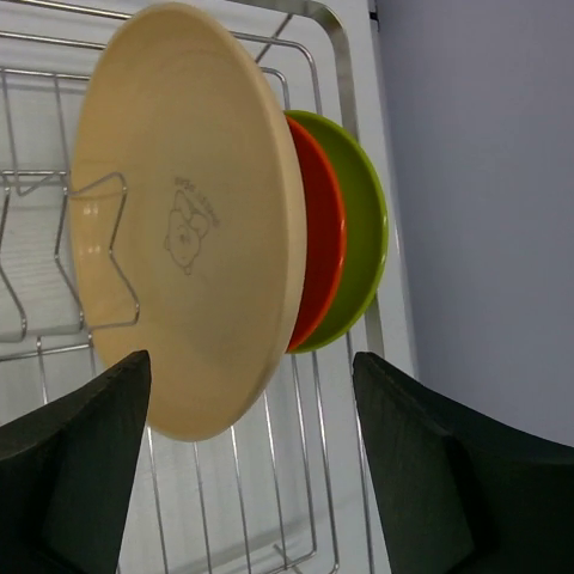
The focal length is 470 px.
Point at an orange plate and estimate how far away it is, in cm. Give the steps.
Pixel: (327, 232)
Opposite edges: (316, 140), (316, 327)
Span in the image = 327 − 140 = 187 px
True span ≈ 9.7 cm
Distance = focal length × true span / span in the image = 470 × 9.7 / 187 = 24.4 cm
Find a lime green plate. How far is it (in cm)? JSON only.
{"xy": [361, 191], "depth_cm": 25.9}
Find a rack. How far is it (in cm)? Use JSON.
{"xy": [276, 449], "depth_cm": 37.8}
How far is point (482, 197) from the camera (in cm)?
42.9
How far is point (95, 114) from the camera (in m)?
0.258
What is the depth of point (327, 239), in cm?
24.3
